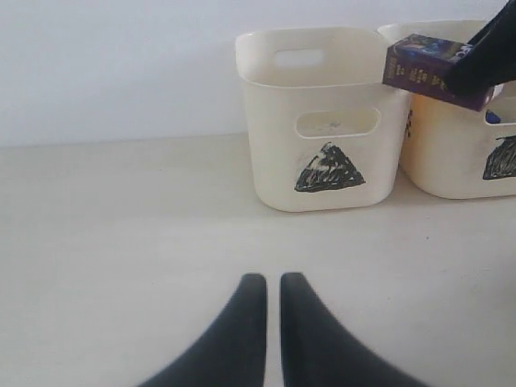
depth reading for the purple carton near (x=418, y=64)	14.4 inches.
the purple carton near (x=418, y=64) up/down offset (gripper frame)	1.8 inches up.
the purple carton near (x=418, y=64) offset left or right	4.5 inches right.
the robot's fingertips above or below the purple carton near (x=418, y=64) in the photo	Below.
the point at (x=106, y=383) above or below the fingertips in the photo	Below.
